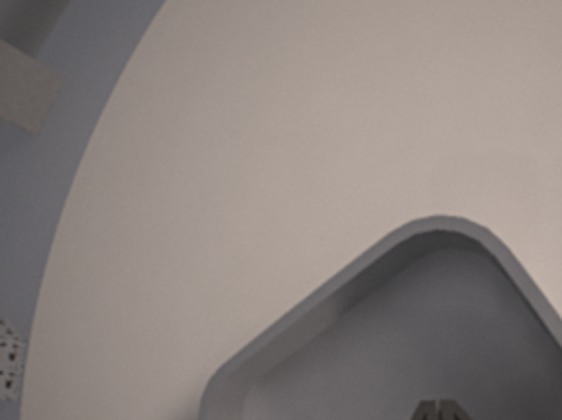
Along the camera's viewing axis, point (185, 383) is 250mm out.
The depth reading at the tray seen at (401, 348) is 179mm.
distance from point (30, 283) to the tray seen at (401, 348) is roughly 2490mm
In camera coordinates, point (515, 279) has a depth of 135mm.
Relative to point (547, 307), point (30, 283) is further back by 2012mm.
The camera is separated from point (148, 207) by 327mm.
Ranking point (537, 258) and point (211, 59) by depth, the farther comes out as point (211, 59).
